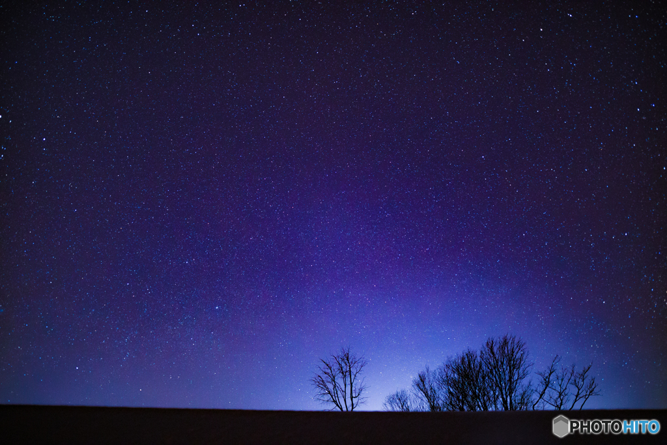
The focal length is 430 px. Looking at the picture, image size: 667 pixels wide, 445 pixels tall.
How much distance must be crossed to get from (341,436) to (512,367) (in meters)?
21.2

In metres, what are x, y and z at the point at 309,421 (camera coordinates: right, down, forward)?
(-0.13, 1.09, 2.38)

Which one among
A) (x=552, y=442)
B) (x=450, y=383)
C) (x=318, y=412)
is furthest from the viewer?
(x=450, y=383)

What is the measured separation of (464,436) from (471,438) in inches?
1.5

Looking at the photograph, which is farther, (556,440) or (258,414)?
(258,414)

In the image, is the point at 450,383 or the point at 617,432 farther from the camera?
the point at 450,383

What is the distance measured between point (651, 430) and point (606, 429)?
0.22 metres

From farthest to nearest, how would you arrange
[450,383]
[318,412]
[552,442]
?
[450,383]
[318,412]
[552,442]

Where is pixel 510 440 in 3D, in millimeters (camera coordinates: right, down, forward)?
(879, 1080, 2152)

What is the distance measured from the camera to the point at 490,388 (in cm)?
2055

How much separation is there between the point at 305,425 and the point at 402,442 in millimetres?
529

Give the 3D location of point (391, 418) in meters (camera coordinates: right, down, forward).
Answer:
(0.33, 1.10, 2.45)

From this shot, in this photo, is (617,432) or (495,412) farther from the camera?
(495,412)

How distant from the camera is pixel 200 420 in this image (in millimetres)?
2496

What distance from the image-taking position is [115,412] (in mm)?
2670

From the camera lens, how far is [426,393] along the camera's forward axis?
2219 cm

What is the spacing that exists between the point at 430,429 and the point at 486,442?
0.93 ft

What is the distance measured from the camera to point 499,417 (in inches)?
96.9

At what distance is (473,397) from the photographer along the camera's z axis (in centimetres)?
2045

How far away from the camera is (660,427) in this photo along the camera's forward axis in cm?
224

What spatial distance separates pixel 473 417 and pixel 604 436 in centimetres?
63

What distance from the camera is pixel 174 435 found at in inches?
90.2

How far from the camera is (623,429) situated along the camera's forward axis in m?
2.23
